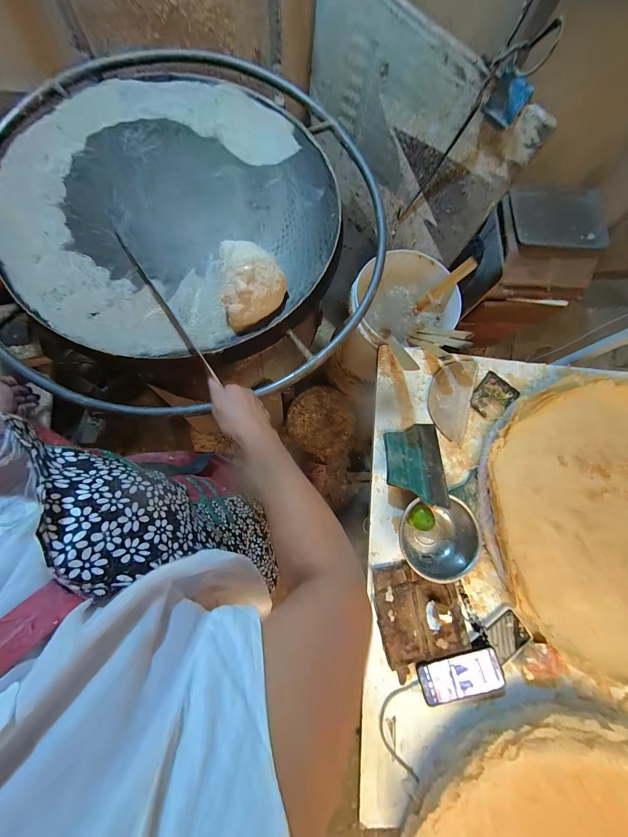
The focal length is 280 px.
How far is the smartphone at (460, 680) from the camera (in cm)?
55.4
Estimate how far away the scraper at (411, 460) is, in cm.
61.3
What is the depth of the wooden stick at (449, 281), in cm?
75.5
